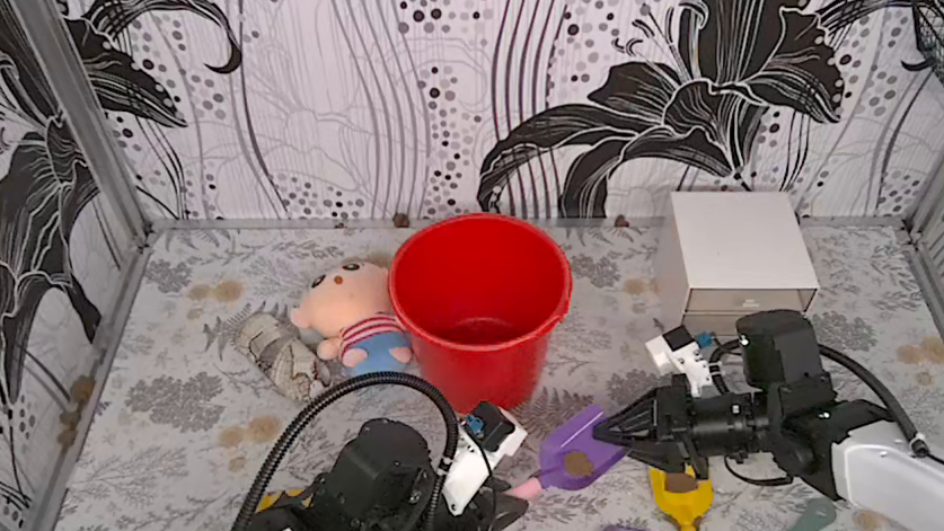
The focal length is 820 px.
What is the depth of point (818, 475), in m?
0.665
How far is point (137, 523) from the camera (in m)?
0.943
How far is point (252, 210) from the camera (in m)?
1.253
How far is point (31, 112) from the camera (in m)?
0.994
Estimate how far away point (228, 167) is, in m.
1.192
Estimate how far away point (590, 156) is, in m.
1.188
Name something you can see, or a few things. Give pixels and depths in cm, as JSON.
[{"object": "yellow trowel", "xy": [687, 509], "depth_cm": 94.1}]
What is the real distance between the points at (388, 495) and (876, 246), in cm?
90.8
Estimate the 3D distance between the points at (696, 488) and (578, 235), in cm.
42.5
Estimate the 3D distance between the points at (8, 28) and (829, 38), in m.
0.993
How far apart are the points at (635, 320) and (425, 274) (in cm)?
32.9
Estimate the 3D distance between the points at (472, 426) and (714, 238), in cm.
48.7
